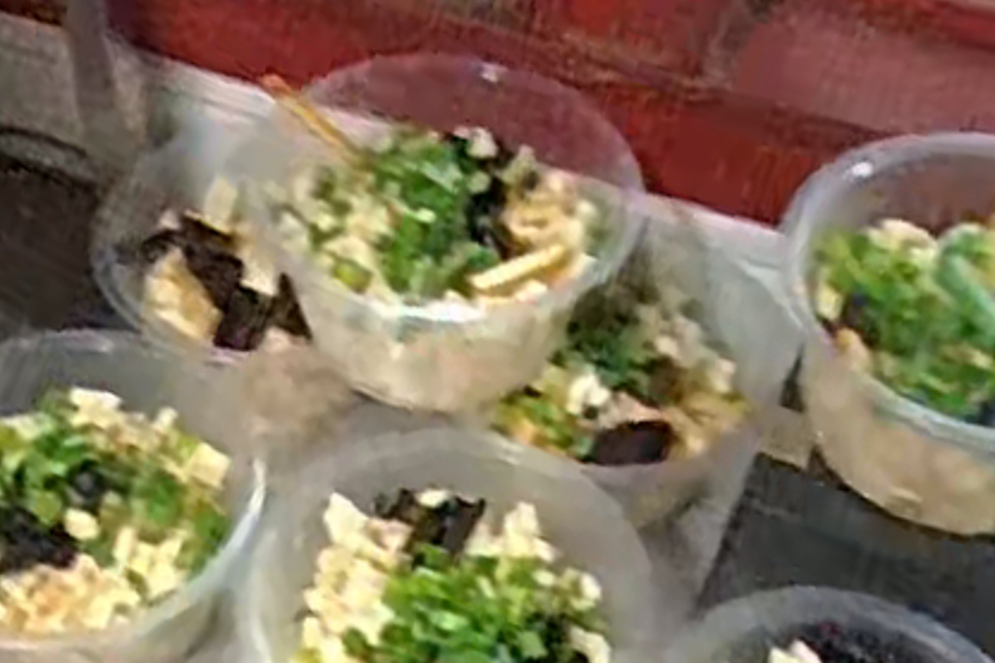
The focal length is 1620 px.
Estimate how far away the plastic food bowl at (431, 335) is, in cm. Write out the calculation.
Edges: (246, 197), (642, 197)
True size ~ 18.4 cm
Size in the image = 642 - 246 = 396 px
Depth = focal length * true size / size in the image = 1620 * 18.4 / 396 = 75.3 cm
